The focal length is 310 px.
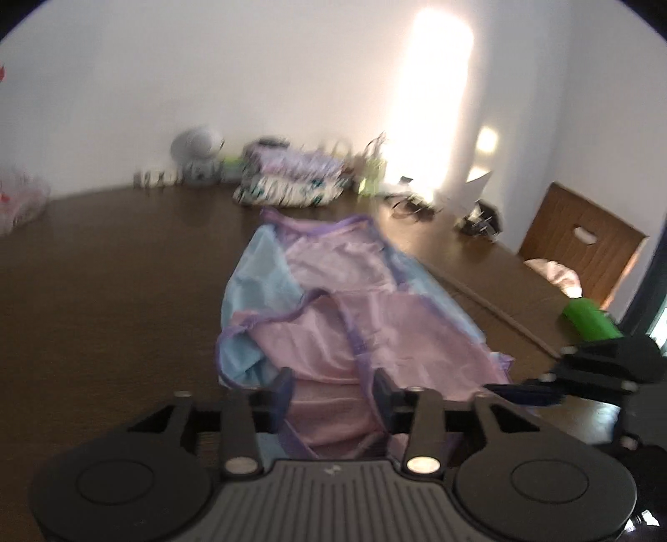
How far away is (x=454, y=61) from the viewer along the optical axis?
712 mm

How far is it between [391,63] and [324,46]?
20.5 cm

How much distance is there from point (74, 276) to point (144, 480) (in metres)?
0.351

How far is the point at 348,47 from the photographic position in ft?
1.954

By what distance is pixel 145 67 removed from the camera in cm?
43.3

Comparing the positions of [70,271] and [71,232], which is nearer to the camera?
[70,271]

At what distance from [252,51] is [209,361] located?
0.696 m

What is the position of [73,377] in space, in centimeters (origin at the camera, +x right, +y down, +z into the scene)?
(-19.3, 5.6, 16.6)

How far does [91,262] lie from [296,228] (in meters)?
0.275

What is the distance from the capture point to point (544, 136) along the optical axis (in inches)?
36.75

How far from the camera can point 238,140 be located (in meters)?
0.640

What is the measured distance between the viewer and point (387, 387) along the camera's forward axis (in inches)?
4.50

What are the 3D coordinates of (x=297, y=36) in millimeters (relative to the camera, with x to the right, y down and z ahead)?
(-87, -633, 534)

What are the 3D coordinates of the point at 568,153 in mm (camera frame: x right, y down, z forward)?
(930, -588, 863)

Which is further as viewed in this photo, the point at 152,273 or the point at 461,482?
the point at 152,273

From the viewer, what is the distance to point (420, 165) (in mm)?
887

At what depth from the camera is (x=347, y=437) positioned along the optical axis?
0.153m

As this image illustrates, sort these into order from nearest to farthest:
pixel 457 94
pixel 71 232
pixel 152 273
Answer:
1. pixel 152 273
2. pixel 71 232
3. pixel 457 94

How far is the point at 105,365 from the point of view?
0.604 ft

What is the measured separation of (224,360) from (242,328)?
28 millimetres

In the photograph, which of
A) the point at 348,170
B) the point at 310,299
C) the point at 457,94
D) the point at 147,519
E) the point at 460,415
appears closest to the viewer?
the point at 147,519

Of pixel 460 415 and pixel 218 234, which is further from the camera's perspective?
pixel 218 234

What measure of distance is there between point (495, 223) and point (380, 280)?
15.34 inches
